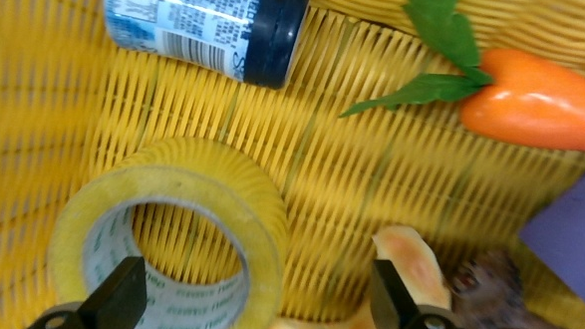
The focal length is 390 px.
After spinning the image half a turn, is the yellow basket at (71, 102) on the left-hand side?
No.
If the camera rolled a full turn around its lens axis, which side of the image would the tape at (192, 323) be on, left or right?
Left.
